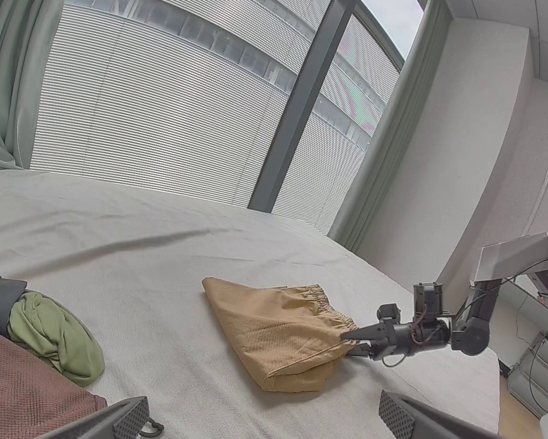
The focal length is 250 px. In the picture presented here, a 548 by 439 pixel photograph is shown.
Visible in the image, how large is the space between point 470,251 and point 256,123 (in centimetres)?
207.0

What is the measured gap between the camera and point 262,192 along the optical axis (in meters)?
1.588

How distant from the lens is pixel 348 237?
2072 millimetres

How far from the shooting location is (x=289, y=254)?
2.973 ft

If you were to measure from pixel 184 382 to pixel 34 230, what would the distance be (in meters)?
0.463

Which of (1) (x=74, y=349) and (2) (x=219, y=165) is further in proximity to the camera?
(2) (x=219, y=165)

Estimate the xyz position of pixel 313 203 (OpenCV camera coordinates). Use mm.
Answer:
(295, -128, 1880)

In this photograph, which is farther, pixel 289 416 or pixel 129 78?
pixel 129 78

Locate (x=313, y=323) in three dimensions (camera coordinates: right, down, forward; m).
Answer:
(0.074, 0.184, 0.416)

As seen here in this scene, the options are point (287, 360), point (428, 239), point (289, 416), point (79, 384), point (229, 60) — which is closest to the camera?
point (79, 384)

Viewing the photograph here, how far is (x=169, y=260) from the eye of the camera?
0.507m

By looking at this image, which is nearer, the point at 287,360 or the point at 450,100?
the point at 287,360

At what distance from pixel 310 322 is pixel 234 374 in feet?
0.590

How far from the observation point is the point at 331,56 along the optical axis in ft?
4.741

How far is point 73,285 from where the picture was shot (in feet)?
1.008

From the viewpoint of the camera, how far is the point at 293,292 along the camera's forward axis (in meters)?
0.510

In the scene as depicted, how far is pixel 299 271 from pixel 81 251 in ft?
1.968

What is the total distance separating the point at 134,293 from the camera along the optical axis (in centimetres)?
35.9

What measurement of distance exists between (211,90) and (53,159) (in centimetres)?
81.9

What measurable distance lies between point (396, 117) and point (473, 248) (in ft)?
4.251

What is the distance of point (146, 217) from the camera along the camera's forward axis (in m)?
0.700

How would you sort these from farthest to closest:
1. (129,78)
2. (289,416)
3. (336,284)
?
(129,78)
(336,284)
(289,416)

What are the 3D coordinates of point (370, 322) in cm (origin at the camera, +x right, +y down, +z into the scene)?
(26.8, 26.7, 60.5)
